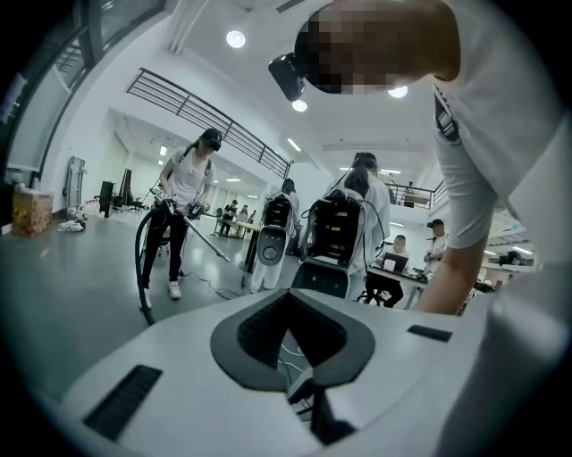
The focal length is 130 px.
distance from camera to the point at (266, 278)? Tell me briefly. -> About 1.89 metres.
Which of the two, the point at (202, 296) or the point at (233, 150), is further from the camera? Tell me briefly. -> That's the point at (233, 150).
Please give distance of the point at (333, 170) from the point at (266, 278). Tell me briefly. -> They're about 10.55 metres apart.
What is the depth value of the point at (213, 264)? Tell me briefly. -> Maybe 2.10 metres.
What distance separates the point at (214, 284) from the camera? Tell me briefly. -> Somewhere near 1.51 metres.
